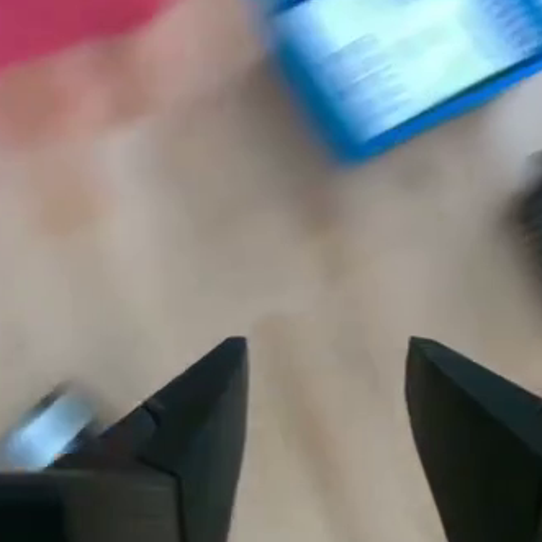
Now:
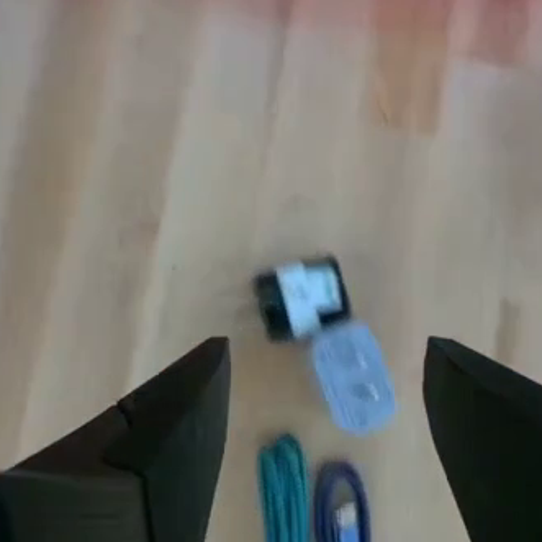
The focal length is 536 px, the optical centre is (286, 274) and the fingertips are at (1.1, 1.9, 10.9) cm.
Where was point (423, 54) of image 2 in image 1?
[65, 148]
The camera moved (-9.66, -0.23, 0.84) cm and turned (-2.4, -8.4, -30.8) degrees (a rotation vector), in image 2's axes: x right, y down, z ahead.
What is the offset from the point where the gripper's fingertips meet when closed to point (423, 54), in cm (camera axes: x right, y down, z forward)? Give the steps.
In image 1: (65, 148)
Lens distortion: small
With the camera's turn undone = (65, 148) rotated by (2.4, 8.4, 30.8) degrees = (244, 57)
Shift in x = 244 - 423 = -179 px
Pixels from centre = 244 - 286 = -42 px
Depth = (focal length * move right - pixels from centre * move ahead) / shift = (536 * (-9.66) - (-42) * 0.84) / (-179) = (-5177.76 - (-35.28)) / (-179) = -5142.48 / (-179) = 28.7 cm
Right of the camera = (x - centre x) * depth / focal length = (423 - 286) * 28.7 / 536 = 7.3 cm
Down from the camera = (y - centre y) * depth / focal length = (54 - 274) * 28.7 / 536 = -11.8 cm
Offset = (right, down, depth) - fingertips = (7.3, -11.8, 28.7) - (1.1, 1.9, 10.9) = (6.2, -13.7, 17.8) cm
Between the fingers? no
